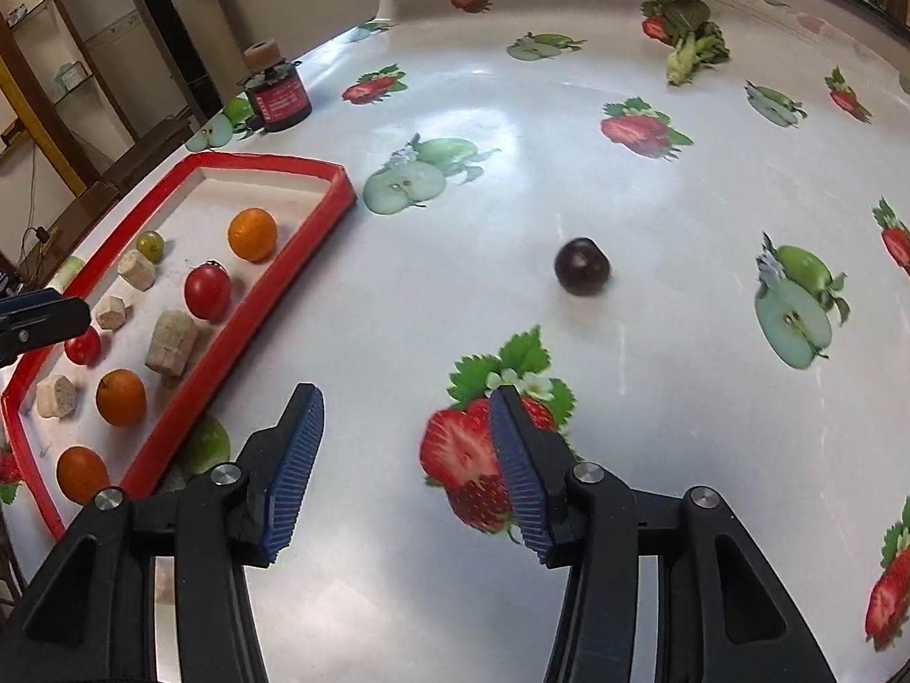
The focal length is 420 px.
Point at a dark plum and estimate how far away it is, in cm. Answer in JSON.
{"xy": [582, 268], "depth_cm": 18.7}
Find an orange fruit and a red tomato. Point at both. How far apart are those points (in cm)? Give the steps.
Orange fruit: at (251, 232), depth ≈ 25.4 cm
Red tomato: at (207, 289), depth ≈ 23.4 cm
Difference across the image ≈ 4.3 cm
Depth difference = 25.4 - 23.4 = 2.0 cm
Straight-line distance = sqrt(difference across the image^2 + depth difference^2) = sqrt(4.3^2 + 2.0^2) = 4.7 cm
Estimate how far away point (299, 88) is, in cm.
37.8
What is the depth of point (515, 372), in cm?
18.5
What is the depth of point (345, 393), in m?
0.199
